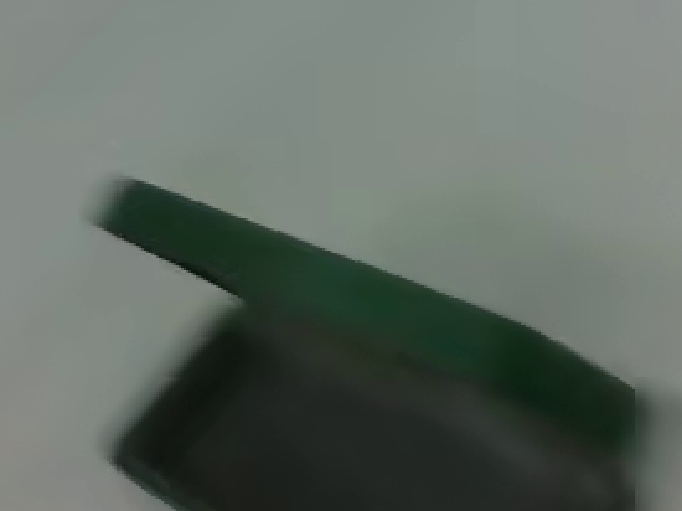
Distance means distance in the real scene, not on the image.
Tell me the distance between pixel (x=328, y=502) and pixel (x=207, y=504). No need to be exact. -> about 2 inches
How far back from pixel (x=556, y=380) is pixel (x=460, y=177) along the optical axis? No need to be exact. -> about 6 inches
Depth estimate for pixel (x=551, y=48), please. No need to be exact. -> about 21 inches
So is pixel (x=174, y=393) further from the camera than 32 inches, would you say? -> nope
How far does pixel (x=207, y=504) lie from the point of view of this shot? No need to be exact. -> about 18 inches
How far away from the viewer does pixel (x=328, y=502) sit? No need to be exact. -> about 17 inches
